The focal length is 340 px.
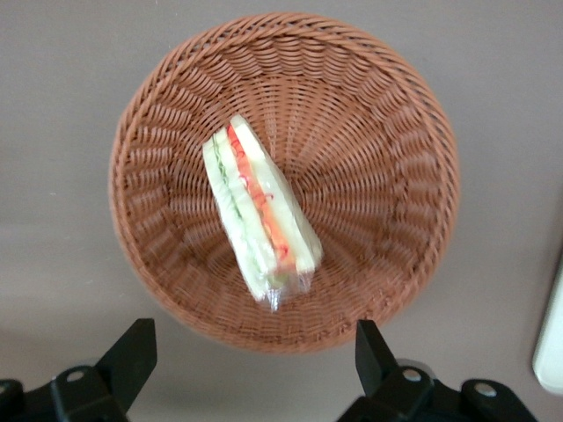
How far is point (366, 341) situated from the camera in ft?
0.415

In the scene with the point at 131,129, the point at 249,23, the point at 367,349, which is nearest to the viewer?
the point at 367,349

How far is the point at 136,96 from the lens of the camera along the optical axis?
262 millimetres

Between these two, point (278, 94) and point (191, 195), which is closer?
point (278, 94)

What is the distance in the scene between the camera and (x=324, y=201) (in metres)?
0.332

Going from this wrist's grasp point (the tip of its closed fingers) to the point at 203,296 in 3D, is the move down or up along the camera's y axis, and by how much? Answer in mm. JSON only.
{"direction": "down", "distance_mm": 28}

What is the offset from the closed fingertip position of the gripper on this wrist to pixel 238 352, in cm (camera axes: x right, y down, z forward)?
(-4.0, 10.6, 23.0)

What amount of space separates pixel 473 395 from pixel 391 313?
0.229 metres

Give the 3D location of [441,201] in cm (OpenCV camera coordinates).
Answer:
(13.2, -1.2, 28.5)

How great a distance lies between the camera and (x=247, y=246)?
238 millimetres

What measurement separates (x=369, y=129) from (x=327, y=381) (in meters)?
0.293

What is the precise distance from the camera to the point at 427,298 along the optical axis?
0.374 meters

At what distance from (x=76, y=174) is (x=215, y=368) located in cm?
26.2

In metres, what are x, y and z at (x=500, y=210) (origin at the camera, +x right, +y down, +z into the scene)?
(0.222, -0.005, 0.347)

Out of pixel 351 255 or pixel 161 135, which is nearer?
pixel 161 135

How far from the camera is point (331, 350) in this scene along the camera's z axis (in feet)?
1.287

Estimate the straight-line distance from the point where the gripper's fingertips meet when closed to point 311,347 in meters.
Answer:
0.181

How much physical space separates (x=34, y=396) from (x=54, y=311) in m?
0.333

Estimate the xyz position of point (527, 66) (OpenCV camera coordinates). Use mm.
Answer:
(222, -136, 309)

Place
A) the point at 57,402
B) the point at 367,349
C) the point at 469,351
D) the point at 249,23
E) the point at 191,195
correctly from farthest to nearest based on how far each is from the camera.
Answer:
1. the point at 469,351
2. the point at 191,195
3. the point at 249,23
4. the point at 367,349
5. the point at 57,402

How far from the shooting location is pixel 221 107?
30.5cm

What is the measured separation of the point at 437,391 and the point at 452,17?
318 mm

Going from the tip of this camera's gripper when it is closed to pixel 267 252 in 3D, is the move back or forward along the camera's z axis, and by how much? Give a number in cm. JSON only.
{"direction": "forward", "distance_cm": 6.6}

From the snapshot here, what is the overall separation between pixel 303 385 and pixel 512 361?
24.5 centimetres

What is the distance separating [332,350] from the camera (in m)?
0.392

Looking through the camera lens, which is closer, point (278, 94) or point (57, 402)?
point (57, 402)

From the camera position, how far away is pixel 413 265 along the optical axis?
30.7 cm
